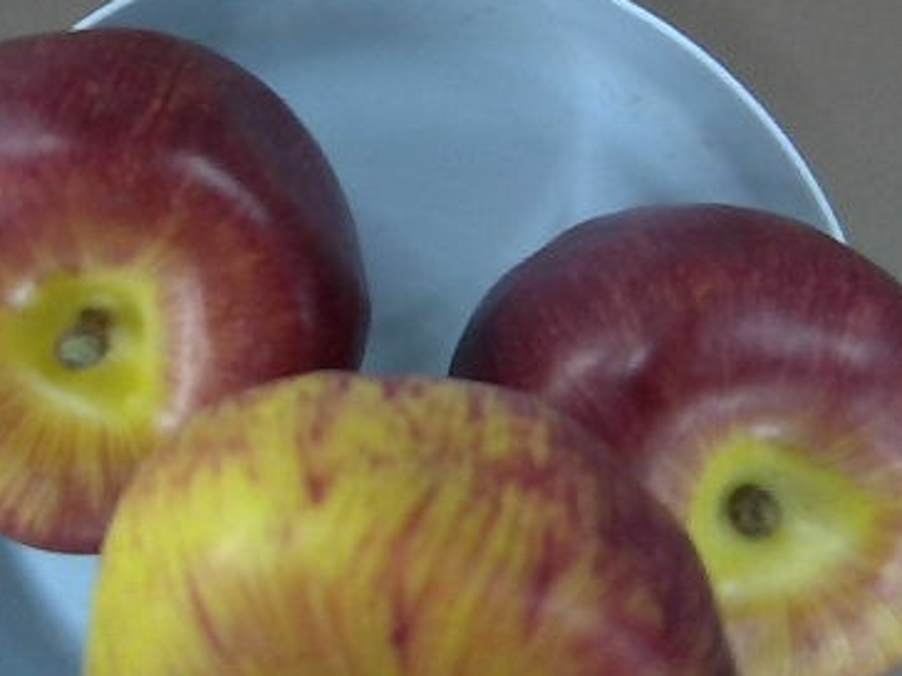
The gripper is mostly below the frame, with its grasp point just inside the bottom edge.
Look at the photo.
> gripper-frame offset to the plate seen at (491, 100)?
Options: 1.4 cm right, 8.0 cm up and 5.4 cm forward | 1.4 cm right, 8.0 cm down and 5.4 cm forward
1.4 cm right, 8.0 cm up and 5.4 cm forward
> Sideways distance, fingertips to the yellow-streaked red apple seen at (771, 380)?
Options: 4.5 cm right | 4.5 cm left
4.5 cm right
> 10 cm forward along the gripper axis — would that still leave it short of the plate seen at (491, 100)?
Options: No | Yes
No
